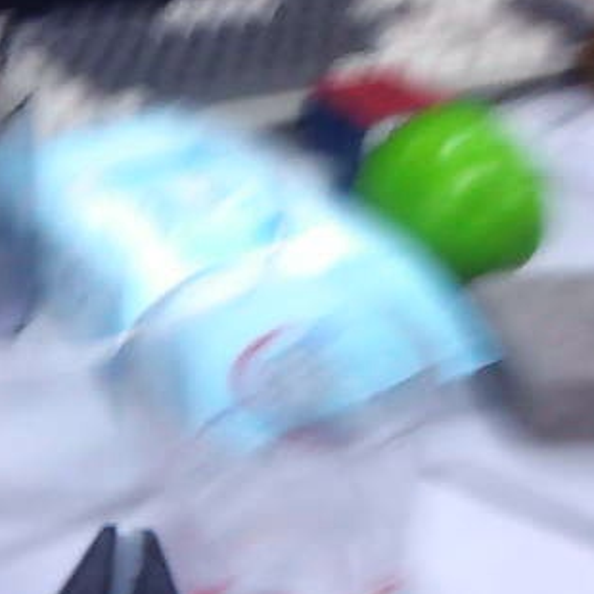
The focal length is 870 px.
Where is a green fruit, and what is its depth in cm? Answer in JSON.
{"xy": [449, 177], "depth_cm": 34.7}
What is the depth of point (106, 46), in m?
0.522
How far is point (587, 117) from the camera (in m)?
0.519
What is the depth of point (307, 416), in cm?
29.0
